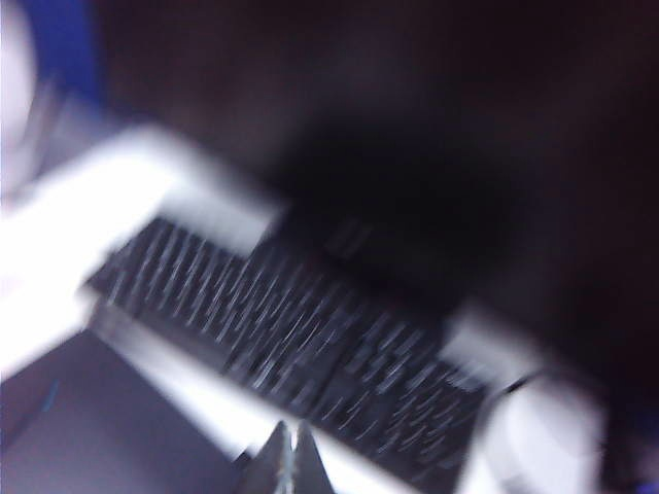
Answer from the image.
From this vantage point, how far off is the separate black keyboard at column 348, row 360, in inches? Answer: 19.7 inches.
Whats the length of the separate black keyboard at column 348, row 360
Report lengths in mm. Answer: 428 millimeters.
